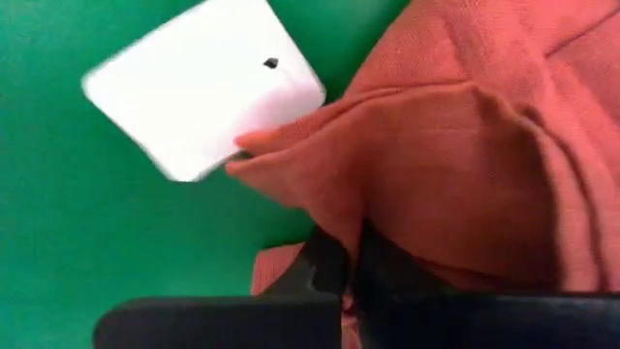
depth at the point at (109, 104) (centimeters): 7.8
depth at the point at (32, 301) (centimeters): 11.4
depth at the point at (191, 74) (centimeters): 7.6
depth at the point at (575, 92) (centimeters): 8.0
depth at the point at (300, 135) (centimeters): 8.2
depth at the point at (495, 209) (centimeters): 9.1
